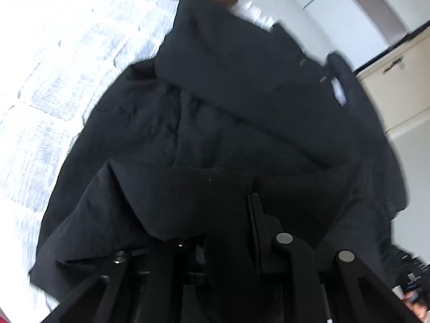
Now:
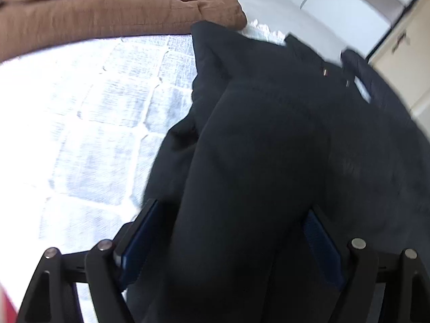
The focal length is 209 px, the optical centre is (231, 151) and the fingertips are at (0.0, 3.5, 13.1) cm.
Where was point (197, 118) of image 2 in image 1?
[156, 61]
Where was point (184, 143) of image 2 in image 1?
[138, 77]
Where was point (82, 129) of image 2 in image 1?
[58, 56]
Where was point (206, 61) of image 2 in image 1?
[182, 20]
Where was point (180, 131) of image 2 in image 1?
[139, 67]
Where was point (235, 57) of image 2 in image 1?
[211, 24]
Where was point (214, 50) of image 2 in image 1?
[194, 13]
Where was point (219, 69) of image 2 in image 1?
[192, 29]
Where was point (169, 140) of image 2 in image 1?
[127, 72]
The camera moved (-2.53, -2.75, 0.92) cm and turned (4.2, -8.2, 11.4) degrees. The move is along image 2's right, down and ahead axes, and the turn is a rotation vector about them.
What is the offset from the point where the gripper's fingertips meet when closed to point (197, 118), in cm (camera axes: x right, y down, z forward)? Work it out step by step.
In image 1: (156, 61)
Lens distortion: too large to triangulate
Depth by eye ≈ 16.1 cm
Right of the camera = (x − centre x) × depth ÷ focal length = (197 − 231) × 16.1 ÷ 209 = -2.6 cm
Down from the camera = (y − centre y) × depth ÷ focal length = (118 − 151) × 16.1 ÷ 209 = -2.5 cm
Offset = (right, down, depth) − fingertips = (-2.6, -2.5, 16.1) − (0.0, 3.5, 13.1) = (-2.6, -6.0, 3.0) cm
Between the fingers? no
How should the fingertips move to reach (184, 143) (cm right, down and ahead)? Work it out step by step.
In image 1: (138, 77)
Lens distortion: too large to triangulate
Depth by eye ≈ 15.1 cm
Right of the camera = (x − centre x) × depth ÷ focal length = (184 − 231) × 15.1 ÷ 209 = -3.4 cm
Down from the camera = (y − centre y) × depth ÷ focal length = (143 − 151) × 15.1 ÷ 209 = -0.6 cm
Offset = (right, down, depth) − fingertips = (-3.4, -0.6, 15.1) − (0.0, 3.5, 13.1) = (-3.4, -4.1, 2.0) cm
Between the fingers? no
